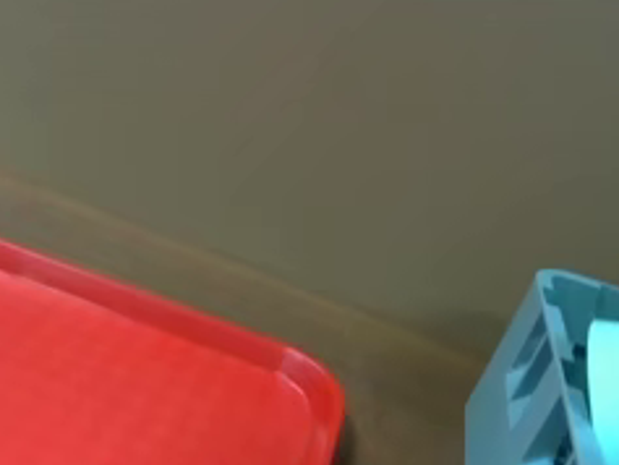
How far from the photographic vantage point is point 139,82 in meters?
0.62

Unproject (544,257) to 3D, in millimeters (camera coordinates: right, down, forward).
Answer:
(159, 17, 605)

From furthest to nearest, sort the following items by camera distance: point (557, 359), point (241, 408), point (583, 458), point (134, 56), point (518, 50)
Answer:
point (134, 56) > point (518, 50) > point (241, 408) > point (557, 359) > point (583, 458)

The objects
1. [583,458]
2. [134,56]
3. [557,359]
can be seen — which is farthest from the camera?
[134,56]

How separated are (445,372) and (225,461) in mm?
218

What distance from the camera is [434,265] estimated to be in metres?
0.62

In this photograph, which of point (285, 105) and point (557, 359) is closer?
point (557, 359)

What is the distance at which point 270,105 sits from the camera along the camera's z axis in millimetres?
611

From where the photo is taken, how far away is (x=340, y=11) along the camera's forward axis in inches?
22.90

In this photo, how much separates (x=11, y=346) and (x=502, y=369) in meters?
0.28

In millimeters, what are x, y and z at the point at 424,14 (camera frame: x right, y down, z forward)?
(73, -143, 572)

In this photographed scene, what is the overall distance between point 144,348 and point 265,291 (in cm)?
14.7

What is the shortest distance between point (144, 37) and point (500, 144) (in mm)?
262

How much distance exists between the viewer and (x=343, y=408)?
1.545 feet

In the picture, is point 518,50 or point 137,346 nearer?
point 137,346

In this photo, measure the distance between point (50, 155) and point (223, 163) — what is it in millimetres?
144

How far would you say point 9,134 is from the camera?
2.167ft

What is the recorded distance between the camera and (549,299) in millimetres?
507

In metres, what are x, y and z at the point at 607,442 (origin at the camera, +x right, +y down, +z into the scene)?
(0.115, 0.082, 0.344)

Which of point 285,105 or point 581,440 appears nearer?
point 581,440

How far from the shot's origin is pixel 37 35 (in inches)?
24.83

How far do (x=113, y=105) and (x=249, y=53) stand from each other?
115mm

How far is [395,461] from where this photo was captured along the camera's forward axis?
474mm
